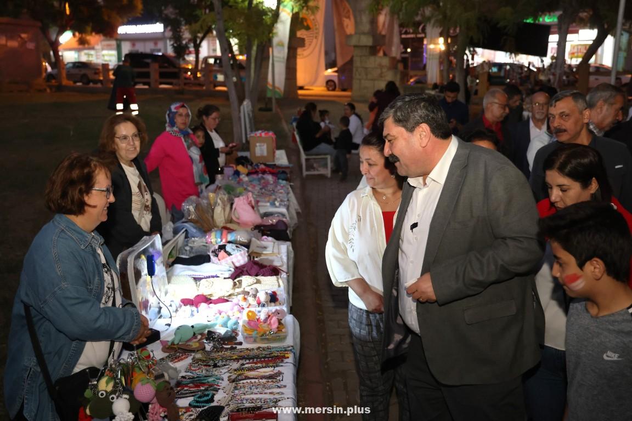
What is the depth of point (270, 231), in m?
6.359
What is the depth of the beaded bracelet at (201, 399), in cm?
301.6
